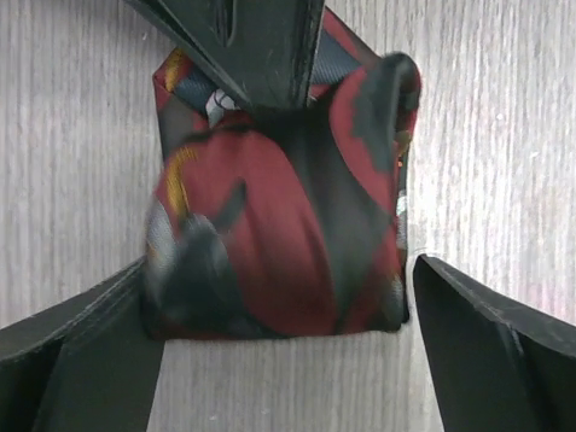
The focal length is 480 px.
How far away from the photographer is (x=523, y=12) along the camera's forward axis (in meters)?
0.163

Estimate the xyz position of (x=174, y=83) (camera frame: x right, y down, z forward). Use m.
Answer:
(-0.036, -0.042, 0.153)

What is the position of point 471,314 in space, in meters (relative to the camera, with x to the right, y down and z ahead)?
(0.039, 0.021, 0.100)

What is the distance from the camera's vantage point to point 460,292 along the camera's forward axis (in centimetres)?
10.8

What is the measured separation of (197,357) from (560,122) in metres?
0.153

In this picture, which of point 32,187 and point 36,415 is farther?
point 32,187

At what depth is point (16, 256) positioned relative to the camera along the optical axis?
162 mm

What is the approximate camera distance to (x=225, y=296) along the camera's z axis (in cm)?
11.5

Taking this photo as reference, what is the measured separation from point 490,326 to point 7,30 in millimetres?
171

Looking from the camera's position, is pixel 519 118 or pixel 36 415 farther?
pixel 519 118

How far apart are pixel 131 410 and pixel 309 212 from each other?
0.206 ft

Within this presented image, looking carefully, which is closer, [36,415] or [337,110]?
[36,415]

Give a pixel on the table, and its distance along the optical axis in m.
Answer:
(546,97), 0.165 m

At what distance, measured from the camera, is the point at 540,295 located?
167 millimetres

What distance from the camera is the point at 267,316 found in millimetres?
116

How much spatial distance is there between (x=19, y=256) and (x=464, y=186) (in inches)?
6.07

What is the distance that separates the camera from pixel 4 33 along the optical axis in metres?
0.159

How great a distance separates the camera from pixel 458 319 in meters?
0.109
